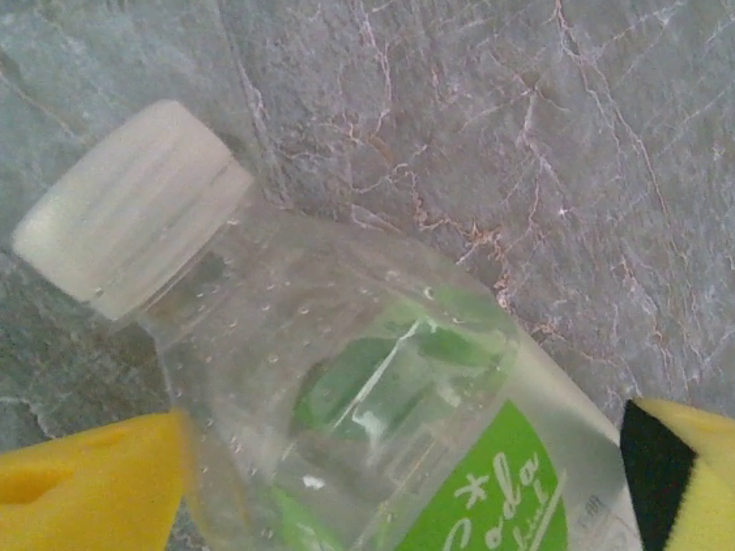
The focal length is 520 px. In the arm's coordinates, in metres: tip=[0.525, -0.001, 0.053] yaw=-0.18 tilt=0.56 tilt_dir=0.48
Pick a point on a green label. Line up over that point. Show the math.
Green label: at (499, 502)
Where the gripper would land: (399, 428)
Offset right in the picture ≈ 0.008 m
Offset up in the picture ≈ -0.006 m
Picture right, in the arm's axes = (cos(yaw), sin(yaw)) = (cos(-0.18), sin(-0.18)) = (0.984, -0.179)
Picture up, in the arm's axes = (-sin(yaw), cos(yaw)) = (0.179, 0.984)
Move = offset right × picture right + offset up × picture up = 0.008 × (0.984, -0.179) + (-0.006) × (0.179, 0.984) = (0.007, -0.007) m
Goal = tip + move = (0.525, -0.001) + (0.007, -0.007) = (0.532, -0.008) m
Distance to move = √(0.007² + (-0.007)²) = 0.010 m
Lined up before the move (within 0.02 m)? 0.010 < 0.02, so yes
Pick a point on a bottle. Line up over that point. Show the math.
Bottle: at (368, 406)
Where the gripper would land: (399, 428)
Offset right in the picture ≈ -0.009 m
Offset up in the picture ≈ 0.009 m
Picture right, in the arm's axes = (cos(yaw), sin(yaw)) = (cos(-0.18), sin(-0.18)) = (0.984, -0.179)
Picture up, in the arm's axes = (-sin(yaw), cos(yaw)) = (0.179, 0.984)
Move = offset right × picture right + offset up × picture up = -0.009 × (0.984, -0.179) + 0.009 × (0.179, 0.984) = (-0.007, 0.010) m
Goal = tip + move = (0.525, -0.001) + (-0.007, 0.010) = (0.518, 0.009) m
Distance to move = √((-0.007)² + 0.010²) = 0.012 m
Lined up before the move (within 0.02 m)? 0.012 < 0.02, so yes
